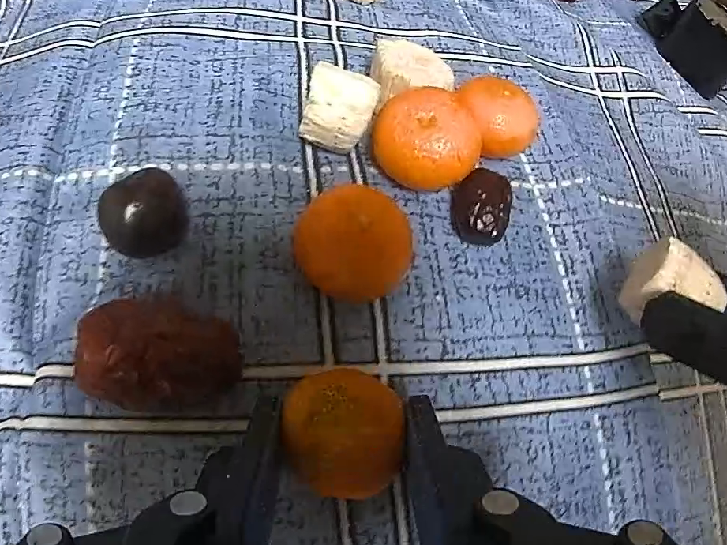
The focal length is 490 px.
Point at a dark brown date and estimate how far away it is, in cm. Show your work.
Pixel: (485, 194)
Opposite edges: (451, 206), (511, 206)
Size in the image = 511 - 451 = 60 px
Actual size ≈ 2.0 cm
Distance = focal length * actual size / size in the image = 490 * 2.0 / 60 = 16.3 cm
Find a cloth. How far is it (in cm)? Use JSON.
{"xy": [37, 73], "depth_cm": 15.9}
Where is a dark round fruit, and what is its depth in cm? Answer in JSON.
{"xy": [142, 212], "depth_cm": 12.8}
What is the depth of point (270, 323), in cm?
13.8
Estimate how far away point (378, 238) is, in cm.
13.0
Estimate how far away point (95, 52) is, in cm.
16.7
